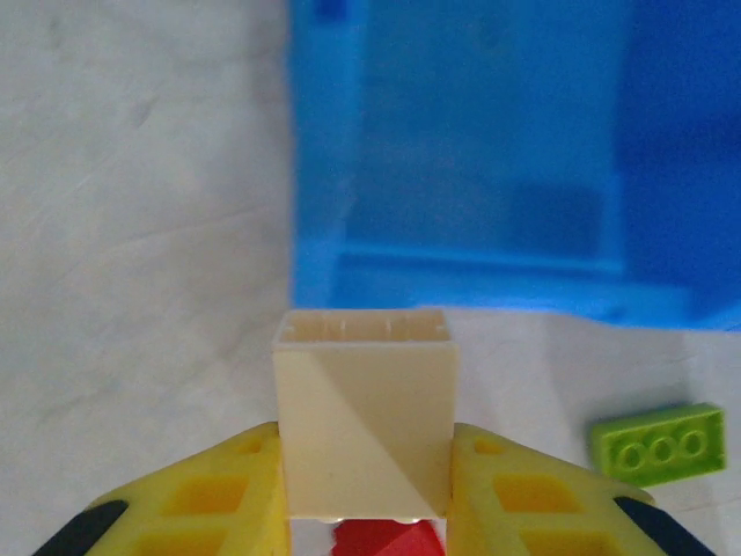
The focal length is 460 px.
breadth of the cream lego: 3.1 cm
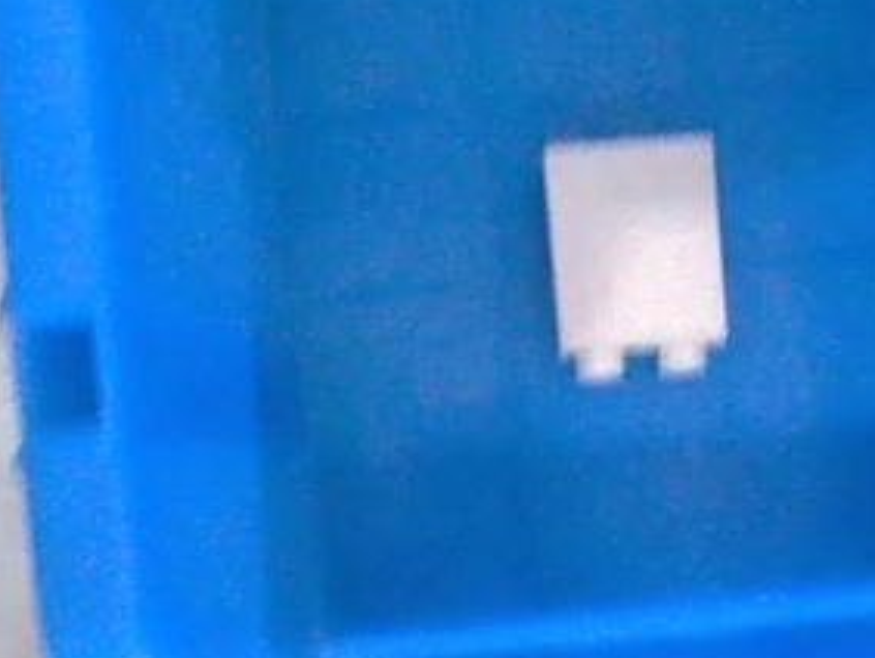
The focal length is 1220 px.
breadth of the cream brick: 3.2 cm
